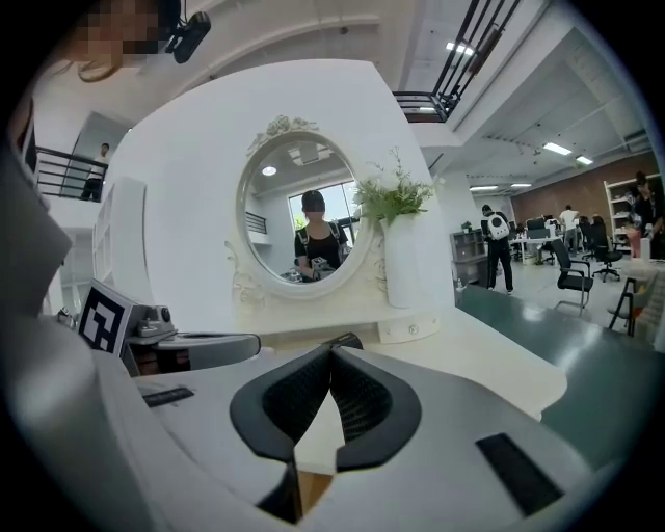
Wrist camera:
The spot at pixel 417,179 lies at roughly 45.9 centimetres from the camera.
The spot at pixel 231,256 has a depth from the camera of 53.3 centimetres.
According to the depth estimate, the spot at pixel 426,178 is 46.0 centimetres from the camera.
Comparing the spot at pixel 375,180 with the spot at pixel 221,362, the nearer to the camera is the spot at pixel 221,362.
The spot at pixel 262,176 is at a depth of 52.8 centimetres.
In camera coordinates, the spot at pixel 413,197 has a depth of 32.5 centimetres.
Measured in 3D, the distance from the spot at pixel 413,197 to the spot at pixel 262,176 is 53.6 centimetres.
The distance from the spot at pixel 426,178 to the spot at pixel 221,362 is 67.2 centimetres.
